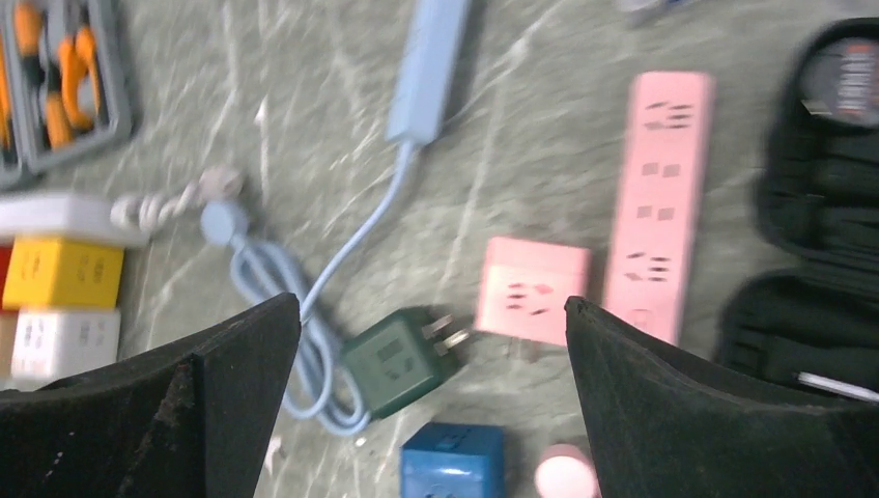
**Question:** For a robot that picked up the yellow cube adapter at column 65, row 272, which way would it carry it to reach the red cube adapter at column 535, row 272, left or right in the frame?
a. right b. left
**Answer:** a. right

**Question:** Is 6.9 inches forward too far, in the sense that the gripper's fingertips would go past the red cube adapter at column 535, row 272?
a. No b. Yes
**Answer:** b. Yes

